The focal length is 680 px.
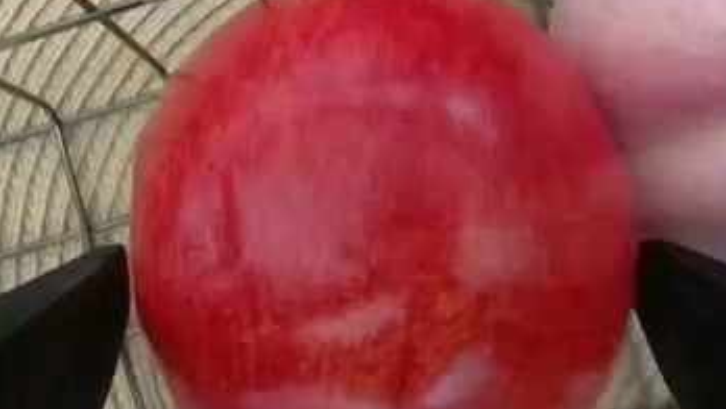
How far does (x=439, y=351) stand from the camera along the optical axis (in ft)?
0.283

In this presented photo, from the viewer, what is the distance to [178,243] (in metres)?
0.088

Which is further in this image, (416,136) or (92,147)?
(92,147)

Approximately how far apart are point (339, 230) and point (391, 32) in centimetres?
2.7

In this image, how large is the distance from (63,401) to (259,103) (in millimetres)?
45

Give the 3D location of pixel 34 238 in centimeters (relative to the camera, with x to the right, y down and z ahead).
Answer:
(-7.9, 0.8, 15.8)

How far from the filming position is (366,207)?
0.274 feet

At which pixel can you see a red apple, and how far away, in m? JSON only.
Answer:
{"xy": [376, 224], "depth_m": 0.084}

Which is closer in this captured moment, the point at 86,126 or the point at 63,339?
the point at 63,339

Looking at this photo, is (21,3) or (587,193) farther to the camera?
(21,3)

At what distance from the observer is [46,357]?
3.15 inches

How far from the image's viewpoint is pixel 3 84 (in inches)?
5.85

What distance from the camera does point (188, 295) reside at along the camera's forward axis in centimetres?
8.9

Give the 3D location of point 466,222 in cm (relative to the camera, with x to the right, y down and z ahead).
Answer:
(1.2, 0.2, 8.4)

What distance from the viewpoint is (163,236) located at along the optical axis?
90mm

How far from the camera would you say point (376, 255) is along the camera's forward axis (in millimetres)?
84

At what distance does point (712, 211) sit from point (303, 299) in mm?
62

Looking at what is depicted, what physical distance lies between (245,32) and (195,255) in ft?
0.104
